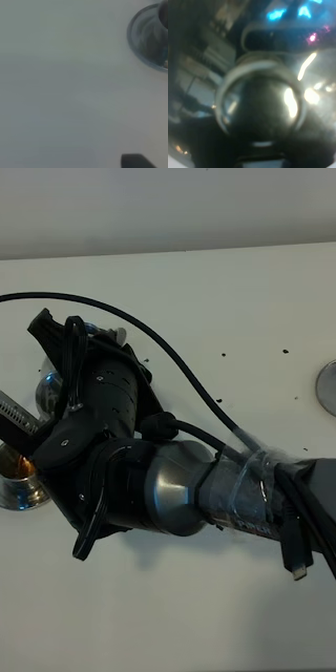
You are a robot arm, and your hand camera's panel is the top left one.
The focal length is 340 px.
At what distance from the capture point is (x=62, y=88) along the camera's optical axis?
378 mm

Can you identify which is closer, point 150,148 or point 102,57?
point 150,148

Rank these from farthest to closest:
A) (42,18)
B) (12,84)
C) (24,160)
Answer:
1. (42,18)
2. (12,84)
3. (24,160)

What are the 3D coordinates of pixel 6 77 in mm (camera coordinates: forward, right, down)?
(377, -87, -6)

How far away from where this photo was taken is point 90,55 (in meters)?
0.402

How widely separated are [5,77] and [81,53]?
93 mm

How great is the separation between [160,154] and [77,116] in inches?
3.44

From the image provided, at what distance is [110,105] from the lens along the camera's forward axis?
0.376m

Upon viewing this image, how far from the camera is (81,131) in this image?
359mm

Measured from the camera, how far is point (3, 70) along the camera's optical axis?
14.99 inches

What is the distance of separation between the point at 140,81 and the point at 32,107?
12.4 cm

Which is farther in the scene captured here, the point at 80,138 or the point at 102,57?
the point at 102,57

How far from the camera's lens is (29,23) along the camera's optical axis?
1.358ft

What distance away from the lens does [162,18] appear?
38.9 cm

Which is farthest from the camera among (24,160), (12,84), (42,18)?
(42,18)

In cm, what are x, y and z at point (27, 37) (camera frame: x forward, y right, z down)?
(40.4, -6.9, -5.6)

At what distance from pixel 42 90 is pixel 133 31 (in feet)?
0.441

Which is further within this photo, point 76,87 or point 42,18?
point 42,18

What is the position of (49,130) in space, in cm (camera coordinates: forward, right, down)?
(35.5, -3.6, 4.8)

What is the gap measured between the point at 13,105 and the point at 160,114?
0.511 feet

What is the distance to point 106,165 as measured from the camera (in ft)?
1.137

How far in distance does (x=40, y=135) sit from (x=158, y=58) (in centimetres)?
15.9

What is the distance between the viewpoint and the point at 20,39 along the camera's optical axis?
402 mm
